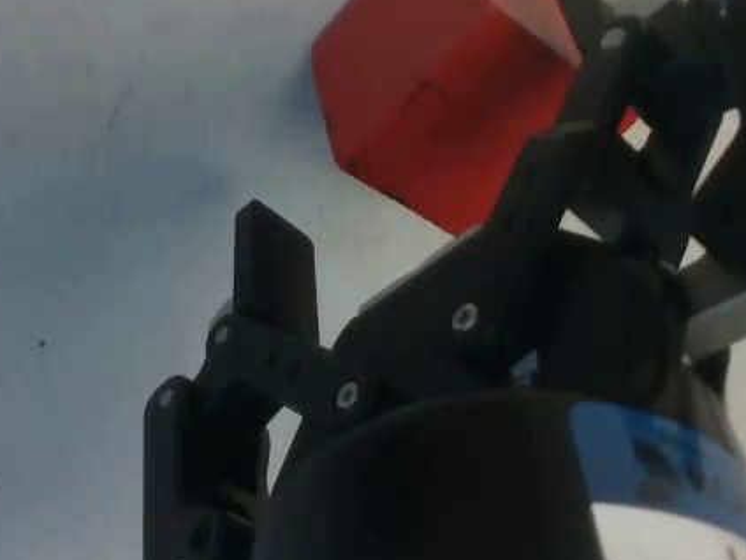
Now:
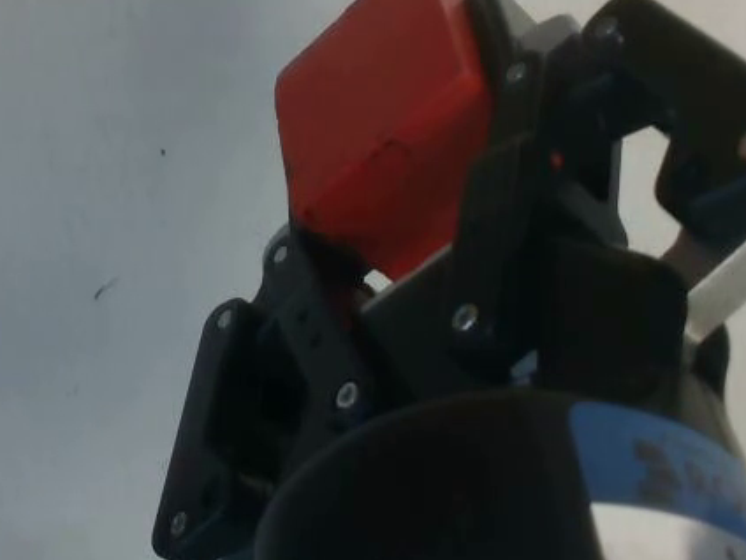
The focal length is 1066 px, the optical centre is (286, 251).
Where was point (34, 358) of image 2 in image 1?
out of view
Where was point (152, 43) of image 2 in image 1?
[14, 225]
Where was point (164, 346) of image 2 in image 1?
[65, 544]
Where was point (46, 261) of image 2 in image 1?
out of view
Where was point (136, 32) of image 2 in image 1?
out of view
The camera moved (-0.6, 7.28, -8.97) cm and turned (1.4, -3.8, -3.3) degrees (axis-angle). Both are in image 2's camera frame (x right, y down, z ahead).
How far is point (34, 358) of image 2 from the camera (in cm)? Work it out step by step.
Same point in image 1: out of view, so can't triangulate
Depth by eye ≈ 50.3 cm
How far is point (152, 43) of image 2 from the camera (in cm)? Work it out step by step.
Same point in image 1: (14, 225)
Lens distortion: small
Without the rotation = (14, 225) rotated by (-1.4, 3.8, 3.3) degrees = (89, 238)
Shift in y = 238 - 43 = 195 px
Pixels from centre = 238 - 251 = -13 px
Depth = (focal length · move down - pixels from centre · move ahead) / shift = (1066 · 7.28 - (-13) · (-8.97)) / 195 = (7760.48 - 116.61) / 195 = 7643.87 / 195 = 39.2 cm
